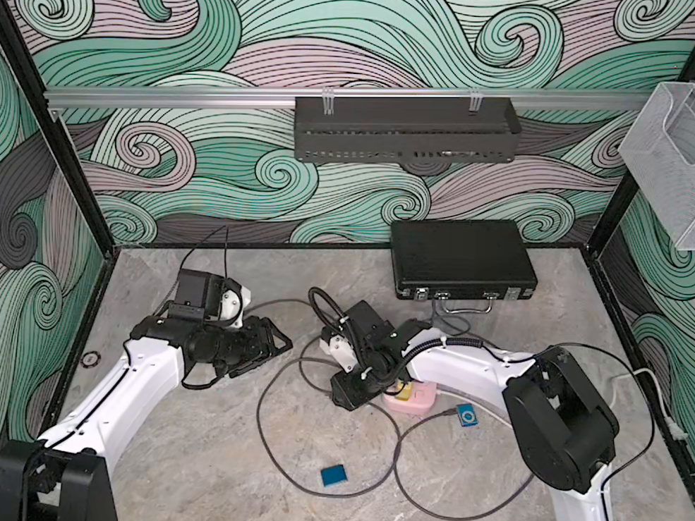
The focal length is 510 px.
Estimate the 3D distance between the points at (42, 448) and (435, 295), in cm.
82.6
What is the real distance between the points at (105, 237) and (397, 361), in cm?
85.5
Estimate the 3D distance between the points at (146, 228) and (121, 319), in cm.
26.1
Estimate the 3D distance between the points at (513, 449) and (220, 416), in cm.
53.5
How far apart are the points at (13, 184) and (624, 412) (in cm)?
119.4
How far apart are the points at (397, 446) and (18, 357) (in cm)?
70.4
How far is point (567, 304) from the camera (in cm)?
113.0
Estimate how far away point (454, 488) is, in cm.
86.8
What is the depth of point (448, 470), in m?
0.89
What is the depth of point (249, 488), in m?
0.87
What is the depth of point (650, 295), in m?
1.08
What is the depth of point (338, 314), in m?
0.78
